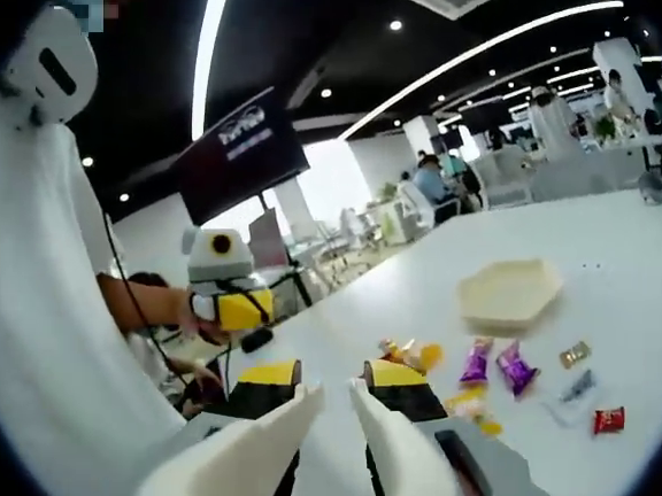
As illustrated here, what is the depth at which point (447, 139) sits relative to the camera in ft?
10.923

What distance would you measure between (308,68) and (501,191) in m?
2.827

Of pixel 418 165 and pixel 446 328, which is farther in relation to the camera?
pixel 418 165

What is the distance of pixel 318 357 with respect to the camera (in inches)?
17.59

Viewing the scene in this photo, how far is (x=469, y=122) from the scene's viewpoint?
86.04 inches

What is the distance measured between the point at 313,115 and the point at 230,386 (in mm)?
4666

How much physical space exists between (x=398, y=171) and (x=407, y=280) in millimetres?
5708

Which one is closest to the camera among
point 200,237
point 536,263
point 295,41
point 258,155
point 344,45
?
point 200,237

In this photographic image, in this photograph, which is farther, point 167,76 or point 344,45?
point 344,45

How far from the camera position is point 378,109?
14.242ft

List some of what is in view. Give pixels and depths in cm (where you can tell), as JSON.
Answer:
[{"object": "pale hexagonal container", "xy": [512, 293], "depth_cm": 34.7}, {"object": "red-wrapped candy", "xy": [608, 420]}]

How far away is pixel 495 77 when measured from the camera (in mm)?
3439

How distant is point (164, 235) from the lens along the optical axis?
3698mm

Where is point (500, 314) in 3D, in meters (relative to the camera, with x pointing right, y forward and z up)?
(0.277, 0.318, -0.109)

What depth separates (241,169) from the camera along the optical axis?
83.6cm

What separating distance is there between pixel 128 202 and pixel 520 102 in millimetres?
8786

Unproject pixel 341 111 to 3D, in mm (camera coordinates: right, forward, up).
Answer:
(211, 4336, 2731)

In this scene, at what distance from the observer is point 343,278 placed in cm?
353.0
